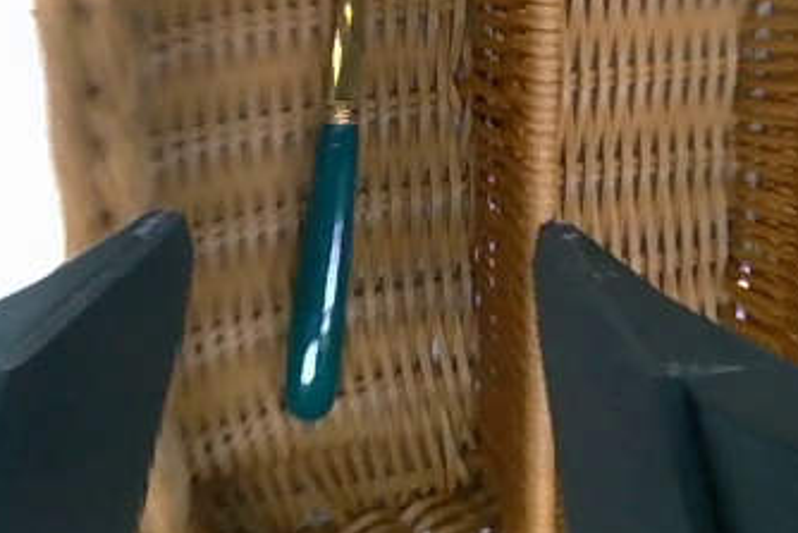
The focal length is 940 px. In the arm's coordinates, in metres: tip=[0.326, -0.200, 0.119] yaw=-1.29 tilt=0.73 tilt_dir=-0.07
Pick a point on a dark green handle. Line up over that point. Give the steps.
Dark green handle: pixel (323, 268)
Where the gripper would land: (259, 121)
Error right in the picture ~ 0.015 m
Error up in the picture ~ -0.039 m
Picture right, in the arm's axes = (cos(yaw), sin(yaw)) = (cos(-1.29), sin(-1.29)) = (0.277, -0.961)
Picture up, in the arm's axes = (-sin(yaw), cos(yaw)) = (0.961, 0.277)
Move = error right * picture right + error up * picture up = 0.015 * (0.277, -0.961) + (-0.039) * (0.961, 0.277) = (-0.033, -0.025) m
New position = tip + move = (0.326, -0.200) + (-0.033, -0.025) = (0.293, -0.225) m
Distance to move = sqrt((-0.033)**2 + (-0.025)**2) = 0.041 m
Lined up before moving (within 0.02 m)? 0.041 >= 0.02, so no
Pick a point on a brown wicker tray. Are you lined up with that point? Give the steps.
Brown wicker tray: pixel (524, 29)
Where the gripper would land: (259, 121)
Error right in the picture ~ 0.053 m
Error up in the picture ~ 0.026 m
Picture right, in the arm's axes = (cos(yaw), sin(yaw)) = (cos(-1.29), sin(-1.29)) = (0.277, -0.961)
Picture up, in the arm's axes = (-sin(yaw), cos(yaw)) = (0.961, 0.277)
Move = error right * picture right + error up * picture up = 0.053 * (0.277, -0.961) + 0.026 * (0.961, 0.277) = (0.040, -0.044) m
New position = tip + move = (0.326, -0.200) + (0.040, -0.044) = (0.366, -0.244) m
Distance to move = sqrt(0.040**2 + (-0.044)**2) = 0.059 m
Lined up (within 0.02 m)? 0.059 >= 0.02, so no
